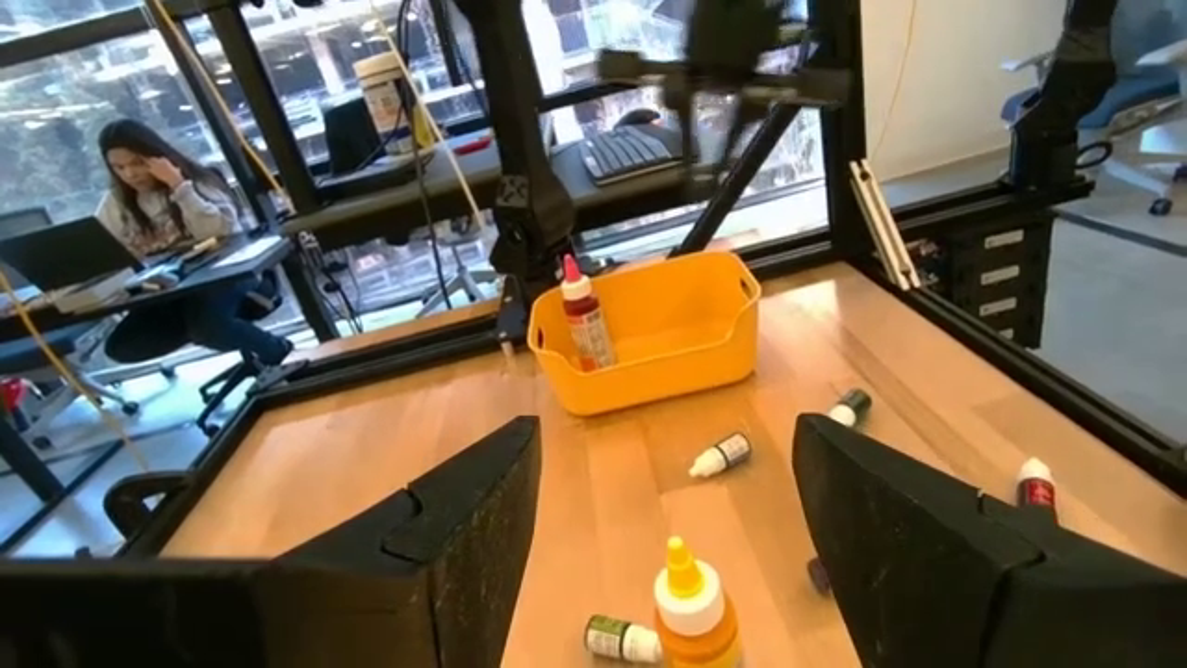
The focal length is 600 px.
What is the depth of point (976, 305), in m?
0.72
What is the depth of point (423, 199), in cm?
95.4
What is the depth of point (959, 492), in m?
0.07
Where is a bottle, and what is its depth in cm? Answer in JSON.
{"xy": [694, 609], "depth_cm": 23.5}
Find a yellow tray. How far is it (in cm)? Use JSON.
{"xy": [677, 303], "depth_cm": 62.2}
